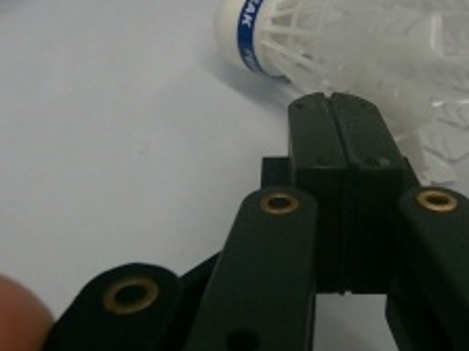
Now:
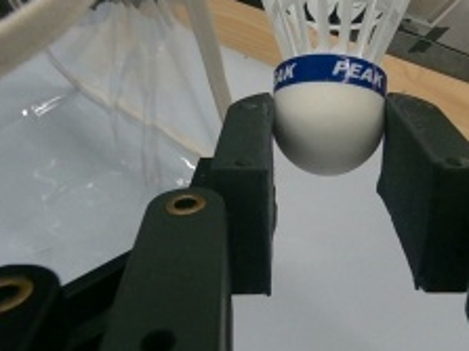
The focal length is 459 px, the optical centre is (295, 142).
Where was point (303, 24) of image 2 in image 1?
moved
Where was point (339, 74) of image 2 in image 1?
moved
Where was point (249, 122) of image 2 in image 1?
on the gripper
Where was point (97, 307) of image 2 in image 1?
on the gripper
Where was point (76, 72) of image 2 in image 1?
out of view
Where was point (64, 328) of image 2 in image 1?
on the gripper
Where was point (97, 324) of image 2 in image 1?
on the gripper
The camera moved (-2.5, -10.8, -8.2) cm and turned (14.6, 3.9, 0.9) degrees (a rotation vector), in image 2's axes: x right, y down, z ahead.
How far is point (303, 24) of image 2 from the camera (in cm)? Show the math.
In image 1: it moved, so can't triangulate
Estimated depth ≈ 10.3 cm
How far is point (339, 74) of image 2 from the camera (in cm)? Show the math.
In image 1: it moved, so can't triangulate
Estimated depth ≈ 10.1 cm
